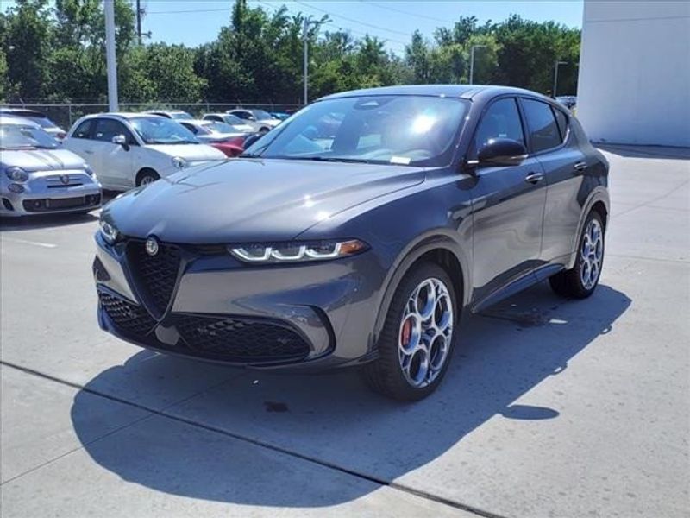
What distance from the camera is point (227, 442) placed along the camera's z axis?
3605mm

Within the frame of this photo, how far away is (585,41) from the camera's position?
89.8 feet

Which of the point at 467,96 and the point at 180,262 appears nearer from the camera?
the point at 180,262

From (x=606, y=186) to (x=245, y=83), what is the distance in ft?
151

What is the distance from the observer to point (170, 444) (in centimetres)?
361

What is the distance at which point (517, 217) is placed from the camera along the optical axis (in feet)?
15.6

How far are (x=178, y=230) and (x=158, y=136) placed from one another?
9.70 metres

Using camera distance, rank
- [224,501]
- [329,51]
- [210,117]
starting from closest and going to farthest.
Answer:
[224,501]
[210,117]
[329,51]

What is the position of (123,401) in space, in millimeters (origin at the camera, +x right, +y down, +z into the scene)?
(-1257, 806, 4148)

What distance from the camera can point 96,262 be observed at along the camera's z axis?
4.29 meters

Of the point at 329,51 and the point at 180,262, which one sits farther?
the point at 329,51

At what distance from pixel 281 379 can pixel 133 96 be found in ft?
138

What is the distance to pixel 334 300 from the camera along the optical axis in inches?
135

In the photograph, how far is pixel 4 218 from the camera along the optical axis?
11133 millimetres

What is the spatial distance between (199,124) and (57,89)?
25083mm

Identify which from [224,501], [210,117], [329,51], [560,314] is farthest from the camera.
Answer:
[329,51]

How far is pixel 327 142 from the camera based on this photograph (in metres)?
4.86

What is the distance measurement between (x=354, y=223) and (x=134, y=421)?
5.23 ft

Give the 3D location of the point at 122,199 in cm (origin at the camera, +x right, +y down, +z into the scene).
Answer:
(-132, -35, 433)

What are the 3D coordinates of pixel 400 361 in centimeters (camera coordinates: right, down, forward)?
(29, 53, 379)

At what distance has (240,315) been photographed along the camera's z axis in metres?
3.49

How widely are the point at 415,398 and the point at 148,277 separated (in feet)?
5.09

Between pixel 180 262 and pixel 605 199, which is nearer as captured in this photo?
pixel 180 262
